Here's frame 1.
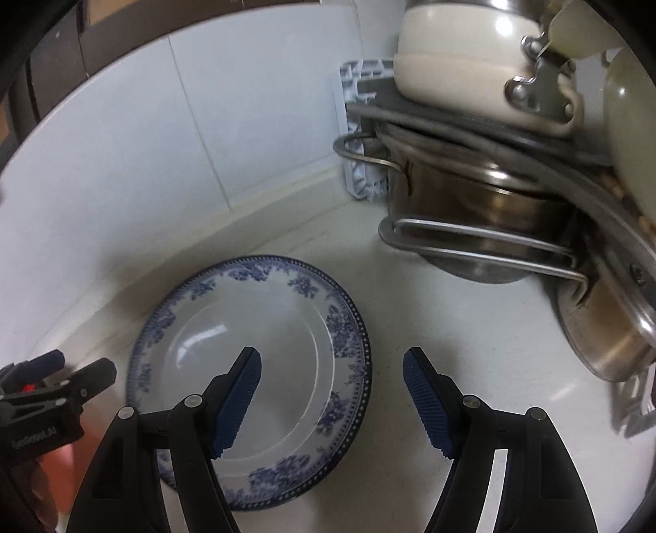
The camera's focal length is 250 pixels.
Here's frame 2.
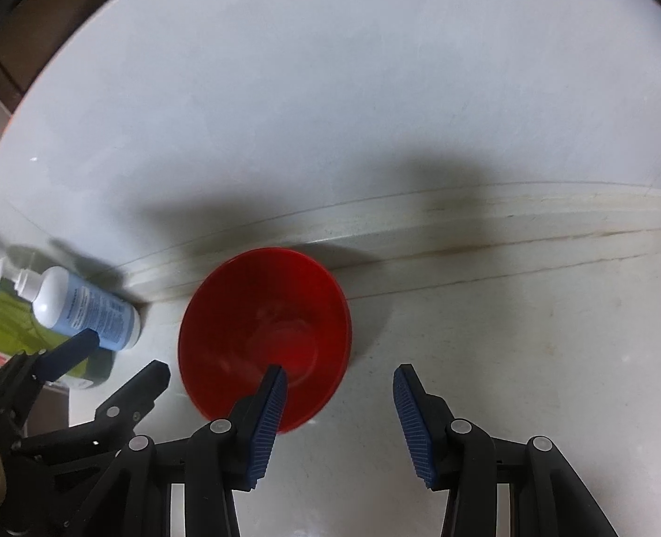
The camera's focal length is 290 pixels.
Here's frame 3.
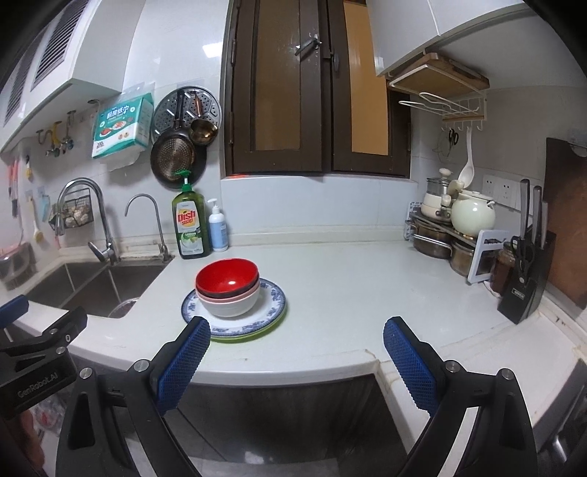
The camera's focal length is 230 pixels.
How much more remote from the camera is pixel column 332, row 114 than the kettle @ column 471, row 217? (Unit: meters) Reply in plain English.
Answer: Roughly 0.241 metres farther from the camera.
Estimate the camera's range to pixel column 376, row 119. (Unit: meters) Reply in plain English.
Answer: 0.761 metres from the camera.
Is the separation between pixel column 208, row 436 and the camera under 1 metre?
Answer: Yes
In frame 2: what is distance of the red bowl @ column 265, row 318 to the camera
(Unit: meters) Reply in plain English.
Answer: Roughly 0.209 metres.
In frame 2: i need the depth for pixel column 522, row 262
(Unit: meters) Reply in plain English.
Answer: Around 0.207 metres.
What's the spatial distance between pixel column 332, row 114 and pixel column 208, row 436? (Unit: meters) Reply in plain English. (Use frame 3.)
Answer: They're about 1.142 metres apart.
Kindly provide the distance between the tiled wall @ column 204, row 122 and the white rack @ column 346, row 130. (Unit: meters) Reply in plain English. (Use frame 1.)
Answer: 0.132 metres
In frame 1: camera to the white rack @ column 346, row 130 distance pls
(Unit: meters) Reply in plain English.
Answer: Depth: 0.212 metres.
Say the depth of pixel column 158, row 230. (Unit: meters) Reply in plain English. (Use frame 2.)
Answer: Roughly 0.195 metres from the viewpoint.
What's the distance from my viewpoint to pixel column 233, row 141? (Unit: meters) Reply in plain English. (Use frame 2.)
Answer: About 0.138 metres from the camera.
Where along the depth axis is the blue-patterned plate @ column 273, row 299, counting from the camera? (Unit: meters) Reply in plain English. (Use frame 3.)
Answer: Close to 0.460 metres.
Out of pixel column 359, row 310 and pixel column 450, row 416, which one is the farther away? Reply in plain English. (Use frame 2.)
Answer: Pixel column 359, row 310 is the more distant one.
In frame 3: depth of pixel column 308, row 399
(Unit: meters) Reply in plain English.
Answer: Somewhere near 0.356 metres.
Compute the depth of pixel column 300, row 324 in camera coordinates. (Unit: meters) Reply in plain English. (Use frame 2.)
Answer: It's roughly 0.208 metres from the lens.
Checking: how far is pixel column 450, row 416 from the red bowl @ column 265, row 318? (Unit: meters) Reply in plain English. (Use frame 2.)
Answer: 0.158 metres
